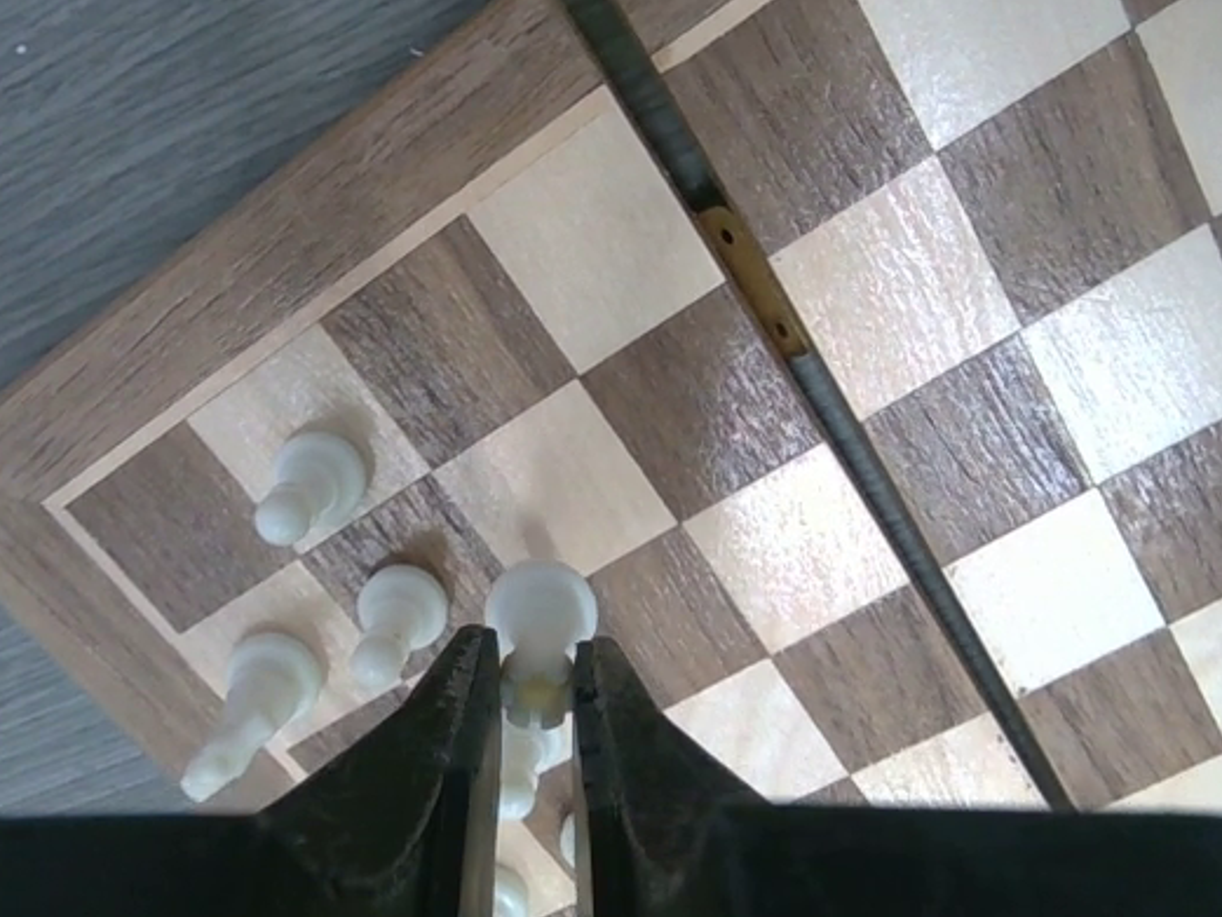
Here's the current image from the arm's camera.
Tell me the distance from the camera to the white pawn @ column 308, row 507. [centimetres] 16.6 cm
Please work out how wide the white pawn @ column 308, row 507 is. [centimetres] 1.4 cm
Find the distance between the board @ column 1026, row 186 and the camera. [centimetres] 14.8 cm
